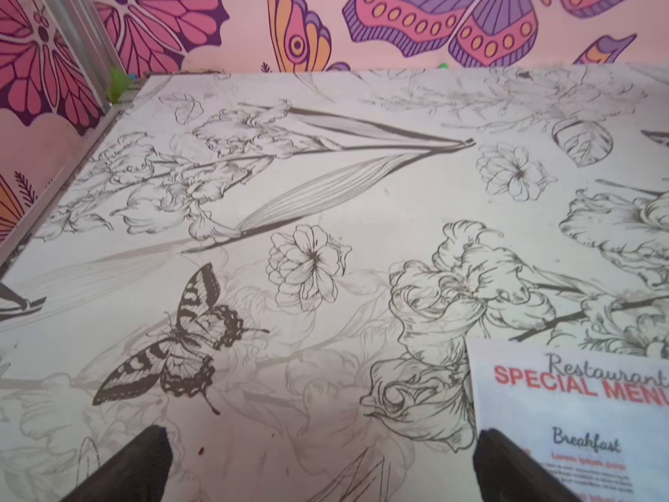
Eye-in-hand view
the pale Special Menu located at 660,437 sideways distance from gripper (centimetres): 14.7 to the right
the pale Special Menu located at 660,437 depth estimate (centimetres): 13.7
